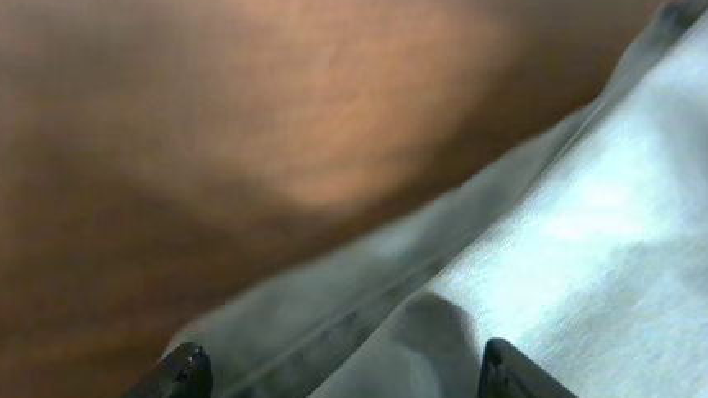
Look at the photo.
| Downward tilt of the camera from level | 61° |
